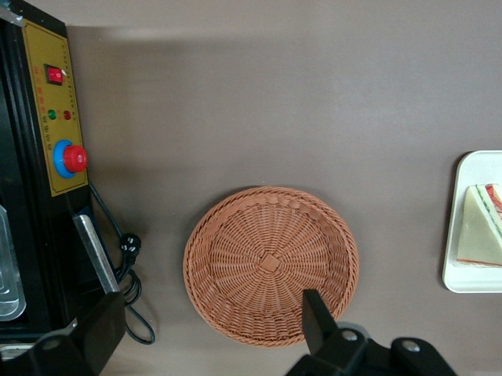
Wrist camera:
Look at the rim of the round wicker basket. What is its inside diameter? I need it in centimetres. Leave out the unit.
27.4

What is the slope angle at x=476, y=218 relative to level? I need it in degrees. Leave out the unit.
53

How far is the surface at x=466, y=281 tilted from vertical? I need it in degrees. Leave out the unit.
89

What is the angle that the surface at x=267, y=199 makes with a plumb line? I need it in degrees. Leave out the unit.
41

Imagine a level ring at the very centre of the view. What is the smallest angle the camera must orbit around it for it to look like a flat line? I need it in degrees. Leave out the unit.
78

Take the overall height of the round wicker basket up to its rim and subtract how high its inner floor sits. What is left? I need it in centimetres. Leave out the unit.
4.4

